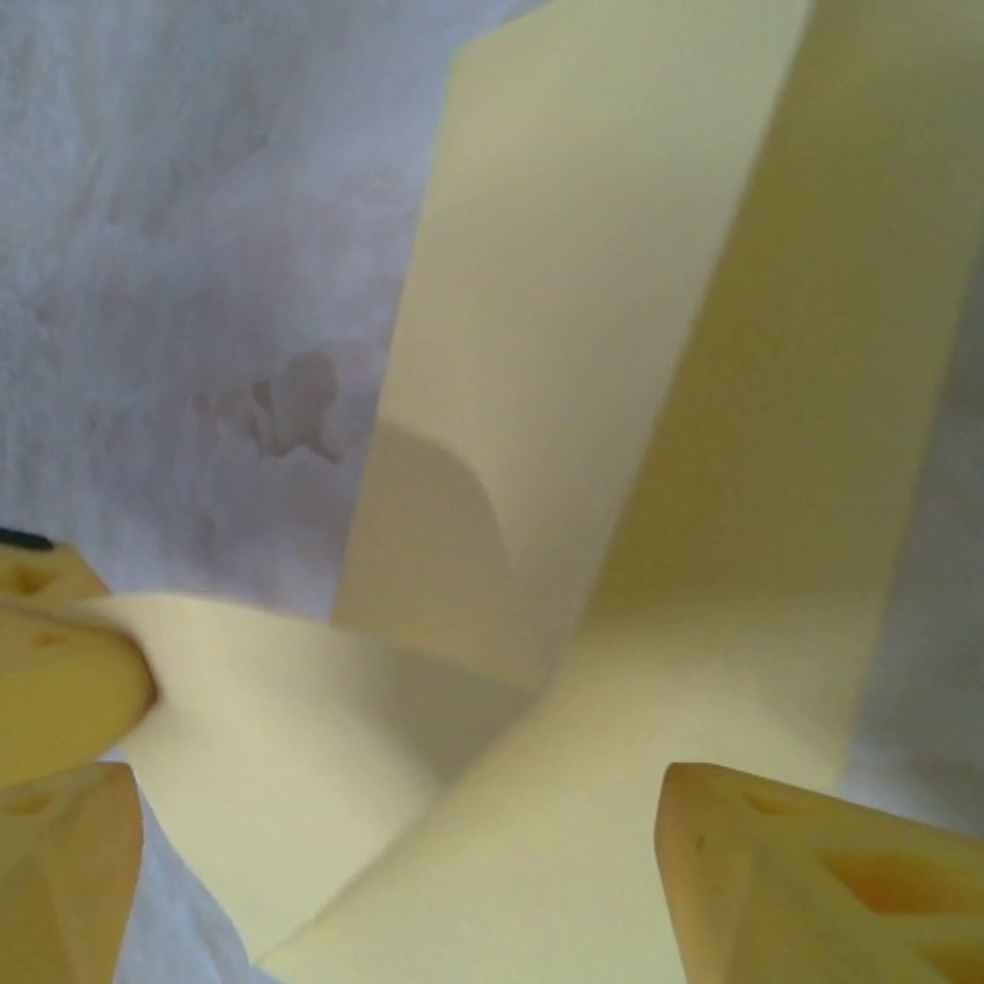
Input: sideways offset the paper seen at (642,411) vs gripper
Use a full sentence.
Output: Laterally, the paper seen at (642,411) lies away from the gripper tips by 3.8 cm right.
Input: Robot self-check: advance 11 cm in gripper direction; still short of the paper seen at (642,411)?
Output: Nope
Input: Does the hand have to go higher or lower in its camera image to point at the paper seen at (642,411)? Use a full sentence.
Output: In the camera picture, the vertical way to aim at the paper seen at (642,411) is up.
